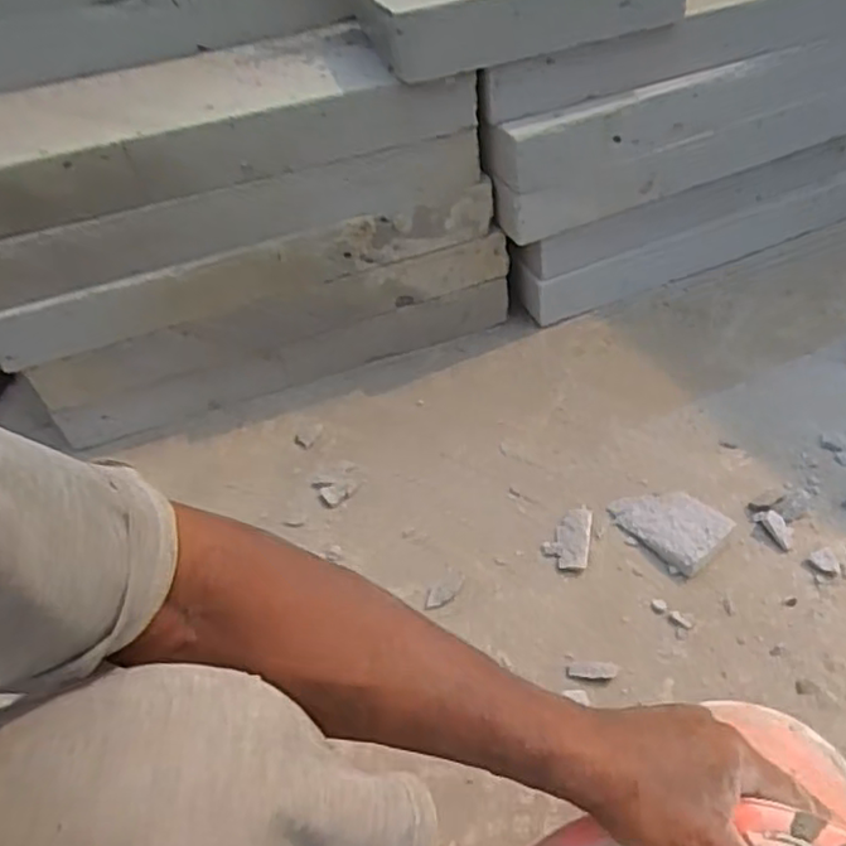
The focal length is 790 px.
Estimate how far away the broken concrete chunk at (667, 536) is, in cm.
86.5
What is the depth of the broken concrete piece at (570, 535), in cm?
86.7
